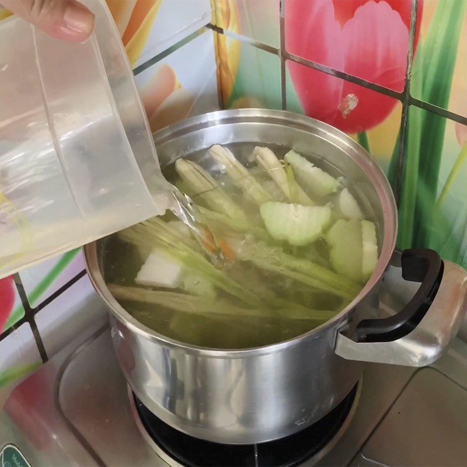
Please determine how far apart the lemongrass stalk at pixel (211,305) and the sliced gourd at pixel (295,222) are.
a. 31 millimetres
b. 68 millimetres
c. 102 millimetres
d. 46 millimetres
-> c. 102 millimetres
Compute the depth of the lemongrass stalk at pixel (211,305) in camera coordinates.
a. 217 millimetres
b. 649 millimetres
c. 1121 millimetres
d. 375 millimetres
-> b. 649 millimetres
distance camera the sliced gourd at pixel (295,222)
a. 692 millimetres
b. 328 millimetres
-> a. 692 millimetres
